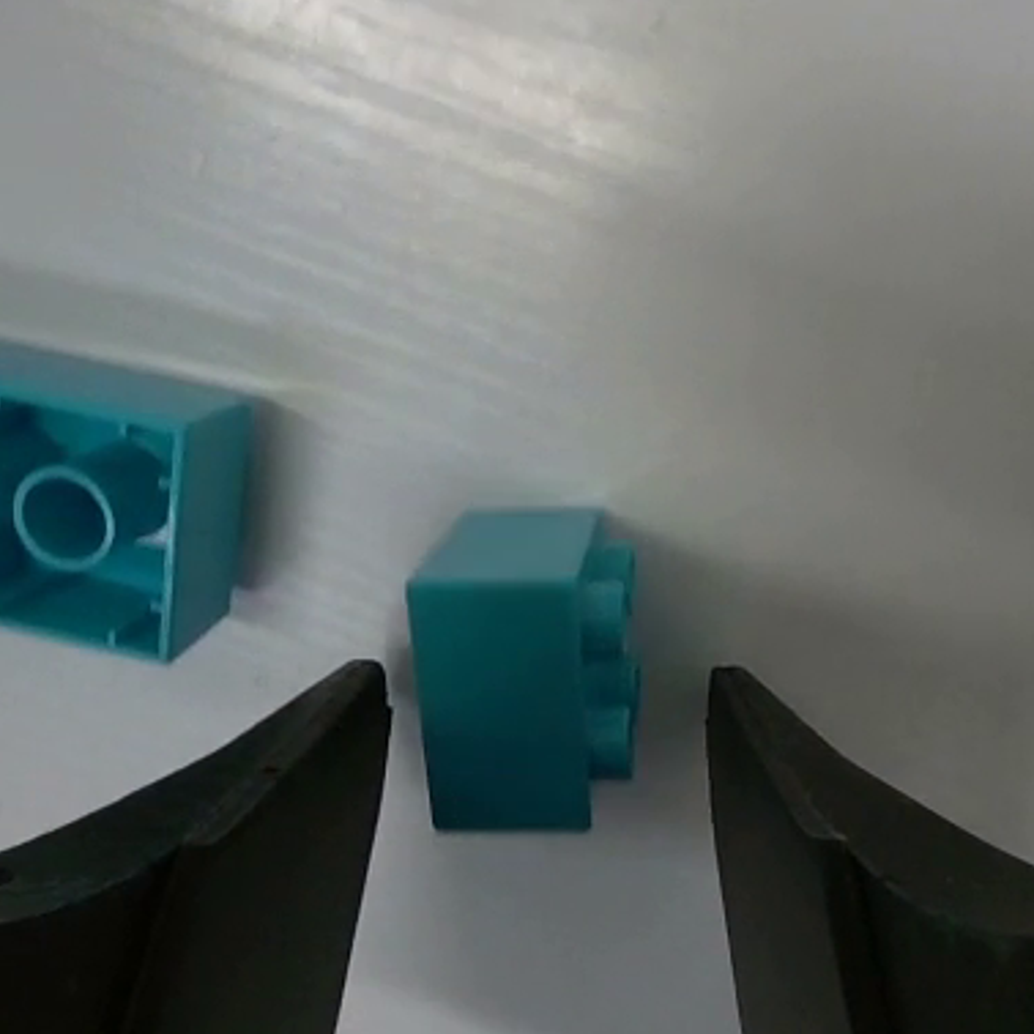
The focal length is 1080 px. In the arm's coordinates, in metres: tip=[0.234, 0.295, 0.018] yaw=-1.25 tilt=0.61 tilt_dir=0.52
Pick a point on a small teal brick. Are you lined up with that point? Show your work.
Small teal brick: at (521, 603)
Going straight down, the gripper lands at: (543, 690)
Gap right in the picture: about 0.003 m
Gap up in the picture: about 0.022 m
Picture right, in the arm's axes = (cos(yaw), sin(yaw)) = (cos(-1.25), sin(-1.25)) = (0.315, -0.949)
Picture up, in the arm's axes = (-sin(yaw), cos(yaw)) = (0.949, 0.315)
Move = gap right * picture right + gap up * picture up = 0.003 * (0.315, -0.949) + 0.022 * (0.949, 0.315) = (0.022, 0.004) m
New position = tip + move = (0.234, 0.295) + (0.022, 0.004) = (0.256, 0.299) m
Distance to move = sqrt(0.022^2 + 0.004^2) = 0.022 m
Lined up (within 0.02 m)? 0.022 >= 0.02, so no
